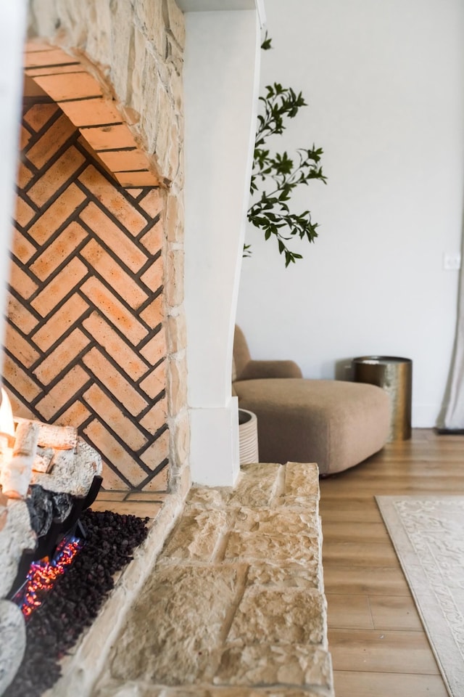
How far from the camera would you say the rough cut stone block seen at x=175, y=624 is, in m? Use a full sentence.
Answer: Looking through the camera, the rough cut stone block seen at x=175, y=624 is about 2.005 metres away.
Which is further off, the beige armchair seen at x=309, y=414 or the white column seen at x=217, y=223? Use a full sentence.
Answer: Comparing the beige armchair seen at x=309, y=414 with the white column seen at x=217, y=223, the object at greater depth is the beige armchair.
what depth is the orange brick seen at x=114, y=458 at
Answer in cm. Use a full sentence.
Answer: Along the camera's viewing axis, the orange brick seen at x=114, y=458 is 247.3 centimetres out.
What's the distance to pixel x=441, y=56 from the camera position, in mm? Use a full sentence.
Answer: From the viewpoint of this photo, pixel x=441, y=56 is 4710 millimetres away.
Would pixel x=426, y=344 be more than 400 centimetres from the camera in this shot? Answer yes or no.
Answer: Yes.
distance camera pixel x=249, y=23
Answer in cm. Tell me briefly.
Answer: Pixel x=249, y=23 appears at a camera distance of 249.1 centimetres.
